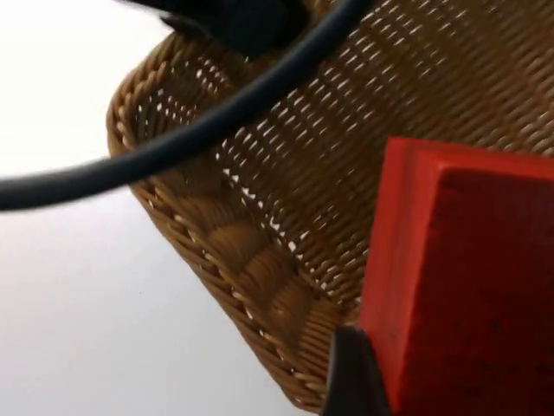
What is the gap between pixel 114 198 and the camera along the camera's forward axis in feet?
1.271

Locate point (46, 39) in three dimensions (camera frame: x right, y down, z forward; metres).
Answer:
(-0.190, -0.152, 0.441)

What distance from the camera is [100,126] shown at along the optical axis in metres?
0.410

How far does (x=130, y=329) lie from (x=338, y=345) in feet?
0.901

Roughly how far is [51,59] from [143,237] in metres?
0.179

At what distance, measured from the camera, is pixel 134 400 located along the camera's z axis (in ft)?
1.111

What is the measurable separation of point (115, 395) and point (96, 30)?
29.1cm

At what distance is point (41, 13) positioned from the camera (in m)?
0.450

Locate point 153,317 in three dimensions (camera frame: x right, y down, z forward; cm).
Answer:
(-8.2, 6.3, 35.5)

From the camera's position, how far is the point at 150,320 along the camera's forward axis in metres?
0.355

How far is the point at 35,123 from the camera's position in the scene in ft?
1.361

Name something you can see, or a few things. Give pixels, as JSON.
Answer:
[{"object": "red cube", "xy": [459, 285]}]

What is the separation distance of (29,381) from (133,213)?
12.9 cm

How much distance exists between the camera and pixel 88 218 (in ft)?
1.259

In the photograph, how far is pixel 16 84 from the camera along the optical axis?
1.406 ft
